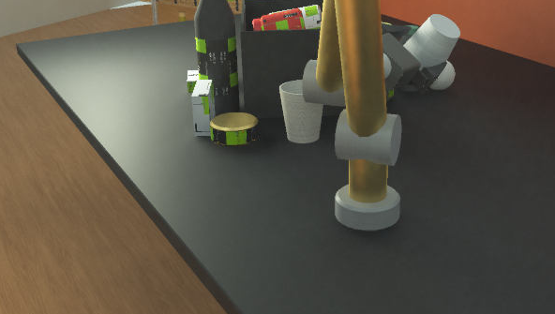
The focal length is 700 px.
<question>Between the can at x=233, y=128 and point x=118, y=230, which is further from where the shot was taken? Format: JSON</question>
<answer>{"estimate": "point x=118, y=230"}</answer>
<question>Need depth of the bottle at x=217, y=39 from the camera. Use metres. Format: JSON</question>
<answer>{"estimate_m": 1.3}</answer>
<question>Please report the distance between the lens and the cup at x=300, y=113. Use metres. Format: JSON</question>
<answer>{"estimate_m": 1.2}</answer>
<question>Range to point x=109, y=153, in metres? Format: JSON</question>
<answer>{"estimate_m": 1.2}</answer>
